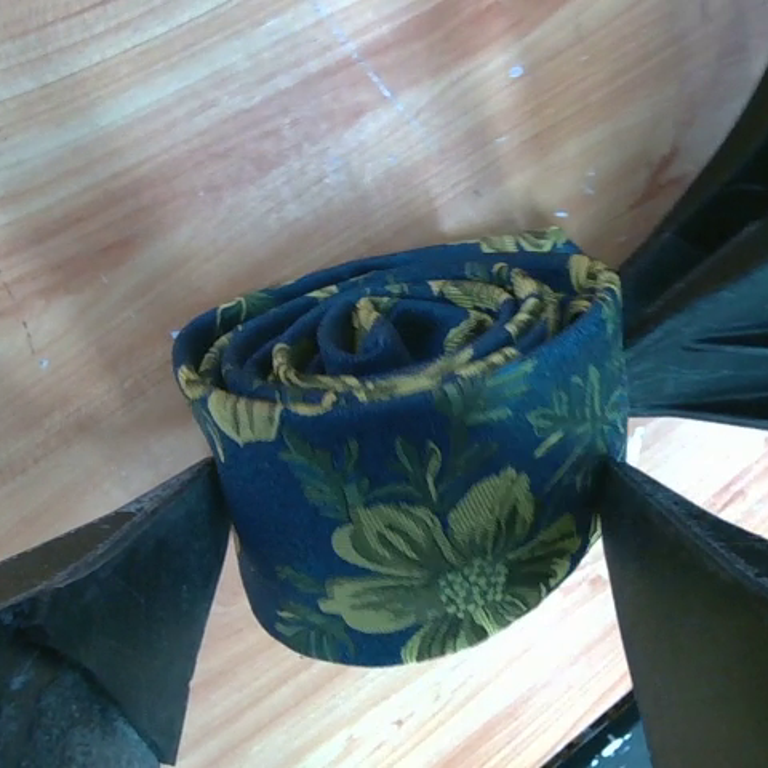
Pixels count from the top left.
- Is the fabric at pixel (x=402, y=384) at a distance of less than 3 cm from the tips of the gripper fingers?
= no
